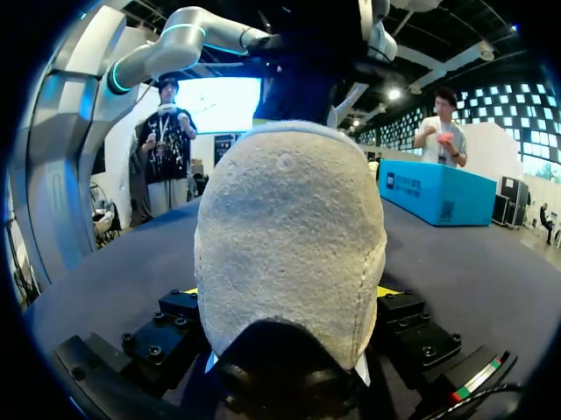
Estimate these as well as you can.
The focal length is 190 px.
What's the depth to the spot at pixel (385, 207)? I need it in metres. The spot at pixel (385, 207) sits about 0.5 m away.
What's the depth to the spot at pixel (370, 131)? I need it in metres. The spot at pixel (370, 131) sits about 5.9 m away.
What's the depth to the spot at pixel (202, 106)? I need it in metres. The spot at pixel (202, 106) sits about 1.5 m away.
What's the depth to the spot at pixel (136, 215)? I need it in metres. The spot at pixel (136, 215) sits about 2.1 m away.
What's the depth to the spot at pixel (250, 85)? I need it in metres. The spot at pixel (250, 85) sits about 1.5 m away.
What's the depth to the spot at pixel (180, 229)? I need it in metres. The spot at pixel (180, 229) sits about 0.3 m away.
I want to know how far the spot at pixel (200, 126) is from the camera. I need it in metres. Around 1.6 m.
